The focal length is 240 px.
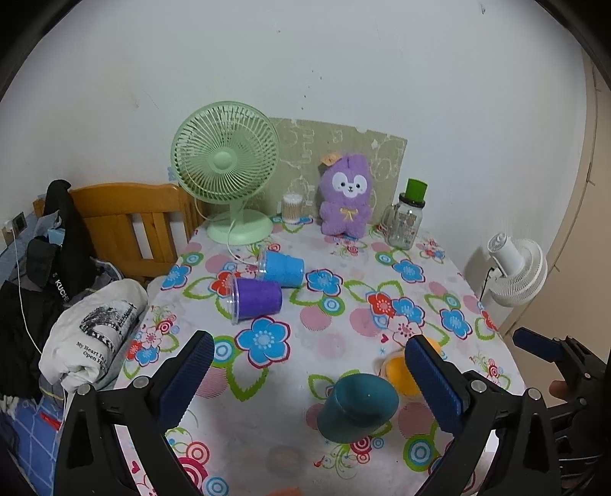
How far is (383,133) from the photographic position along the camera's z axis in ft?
1.814

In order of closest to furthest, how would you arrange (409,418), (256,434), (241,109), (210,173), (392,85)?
(256,434) → (409,418) → (241,109) → (210,173) → (392,85)

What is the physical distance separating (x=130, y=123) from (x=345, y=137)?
64.8cm

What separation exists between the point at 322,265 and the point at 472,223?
0.657 meters

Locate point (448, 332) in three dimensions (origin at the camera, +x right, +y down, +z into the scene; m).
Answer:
(0.271, 0.126, 0.380)

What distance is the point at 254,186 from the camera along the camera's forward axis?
45.4cm

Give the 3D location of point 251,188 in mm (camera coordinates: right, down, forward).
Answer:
(-115, -160, 454)

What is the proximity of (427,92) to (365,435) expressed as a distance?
0.774 meters

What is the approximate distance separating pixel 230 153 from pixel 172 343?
0.339 meters

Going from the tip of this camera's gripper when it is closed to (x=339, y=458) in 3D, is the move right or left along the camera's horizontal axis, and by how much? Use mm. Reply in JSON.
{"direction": "right", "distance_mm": 38}

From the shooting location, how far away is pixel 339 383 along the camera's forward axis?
0.194 m

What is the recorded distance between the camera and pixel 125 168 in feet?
1.750

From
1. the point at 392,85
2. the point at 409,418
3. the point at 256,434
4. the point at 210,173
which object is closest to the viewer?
the point at 256,434

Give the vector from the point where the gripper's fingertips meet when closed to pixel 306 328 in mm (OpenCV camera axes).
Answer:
(-2, 66, 240)

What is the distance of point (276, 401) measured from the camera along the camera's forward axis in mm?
267

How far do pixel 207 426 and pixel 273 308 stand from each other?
207 mm

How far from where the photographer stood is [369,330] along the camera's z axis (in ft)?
1.238

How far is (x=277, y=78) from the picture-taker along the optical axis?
1.476ft

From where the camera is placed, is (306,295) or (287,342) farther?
(306,295)

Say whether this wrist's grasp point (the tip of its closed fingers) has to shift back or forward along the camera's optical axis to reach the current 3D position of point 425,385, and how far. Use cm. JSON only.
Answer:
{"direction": "back", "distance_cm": 4.6}

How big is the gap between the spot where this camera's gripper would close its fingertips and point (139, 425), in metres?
0.100

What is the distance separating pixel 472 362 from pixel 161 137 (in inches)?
36.24

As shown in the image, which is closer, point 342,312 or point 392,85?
point 342,312

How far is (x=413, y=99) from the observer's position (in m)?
0.484

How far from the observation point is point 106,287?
20.14 inches

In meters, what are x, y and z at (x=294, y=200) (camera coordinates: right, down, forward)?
(-0.036, -0.177, 0.621)

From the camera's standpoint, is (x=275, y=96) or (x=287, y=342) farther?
(x=275, y=96)
